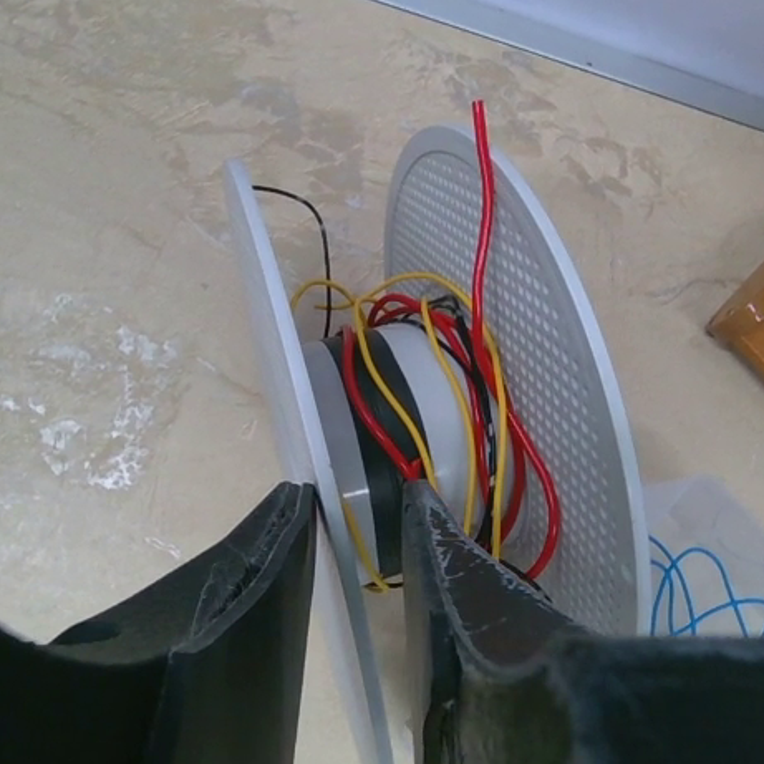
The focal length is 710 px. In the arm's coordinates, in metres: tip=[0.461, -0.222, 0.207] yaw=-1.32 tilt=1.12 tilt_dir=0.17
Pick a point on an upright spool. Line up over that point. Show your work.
Upright spool: pixel (511, 355)
Where the gripper would land: (358, 498)
Error right in the picture ~ 0.044 m
Error up in the picture ~ 0.041 m
Picture right, in the arm's axes = (cos(yaw), sin(yaw)) = (cos(-1.32), sin(-1.32)) = (0.248, -0.969)
Picture up, in the arm's axes = (-sin(yaw), cos(yaw)) = (0.969, 0.248)
Move = error right * picture right + error up * picture up = 0.044 * (0.248, -0.969) + 0.041 * (0.969, 0.248) = (0.051, -0.032) m
Target = tip + move = (0.461, -0.222) + (0.051, -0.032) = (0.512, -0.254) m
Length of the move = sqrt(0.051**2 + (-0.032)**2) = 0.060 m
Lined up to begin with (within 0.02 m)? 0.060 >= 0.02, so no
